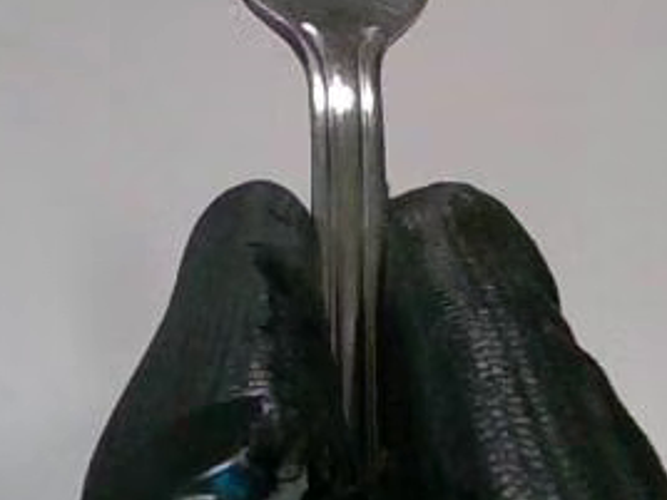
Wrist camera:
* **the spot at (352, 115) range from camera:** 0.103 m.
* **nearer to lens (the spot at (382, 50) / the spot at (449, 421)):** The spot at (449, 421).
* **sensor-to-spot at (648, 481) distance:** 0.065 m.
